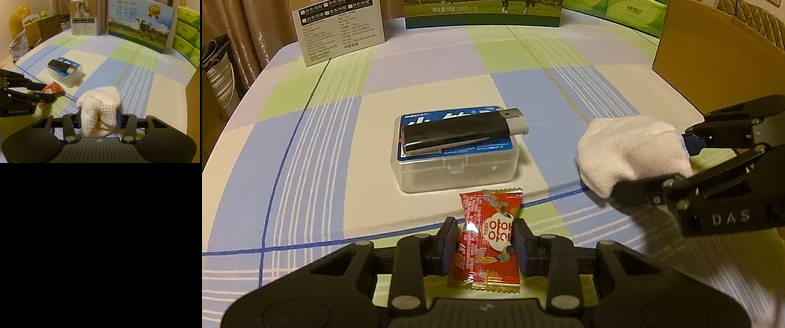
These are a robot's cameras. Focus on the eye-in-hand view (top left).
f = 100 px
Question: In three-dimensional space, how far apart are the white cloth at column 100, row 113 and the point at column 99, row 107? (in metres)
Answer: 0.009 metres

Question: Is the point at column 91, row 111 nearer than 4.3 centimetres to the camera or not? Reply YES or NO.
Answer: NO

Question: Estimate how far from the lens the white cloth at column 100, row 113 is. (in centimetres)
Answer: 11.4 centimetres

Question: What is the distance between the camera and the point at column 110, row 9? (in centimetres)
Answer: 35.2 centimetres

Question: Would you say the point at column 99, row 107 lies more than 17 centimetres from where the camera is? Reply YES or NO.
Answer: NO

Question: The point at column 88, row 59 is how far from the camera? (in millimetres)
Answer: 291 millimetres

